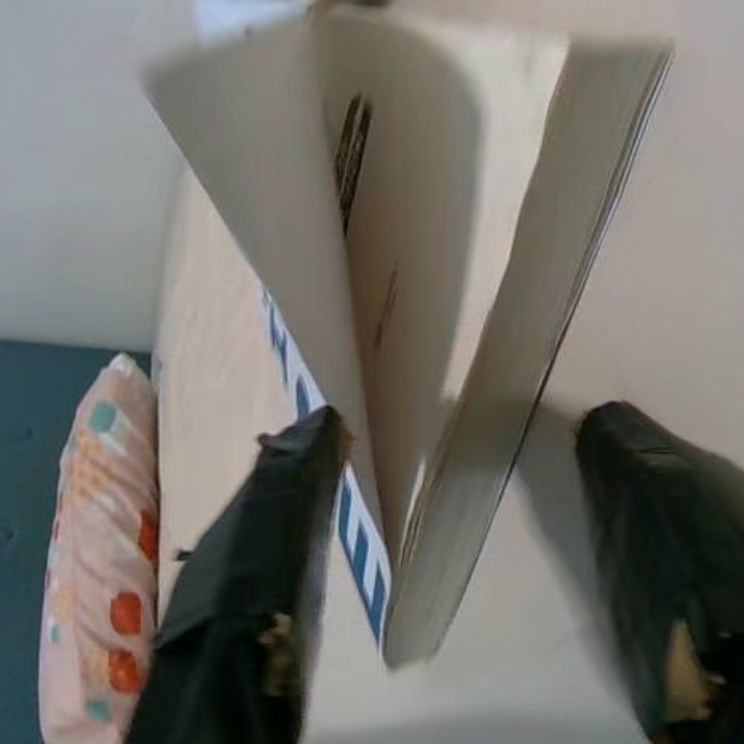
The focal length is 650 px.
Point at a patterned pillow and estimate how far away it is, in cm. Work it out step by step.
Pixel: (99, 621)
Edges: (49, 547), (157, 555)
Size in pixels = √((157 - 49)² + (555 - 547)²) = 108 px
Real size ≈ 13.9 cm
Distance = focal length · real size / size in pixels = 650 · 13.9 / 108 = 83.7 cm
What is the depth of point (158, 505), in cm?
93.6
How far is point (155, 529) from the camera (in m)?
0.922
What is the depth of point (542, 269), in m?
0.106
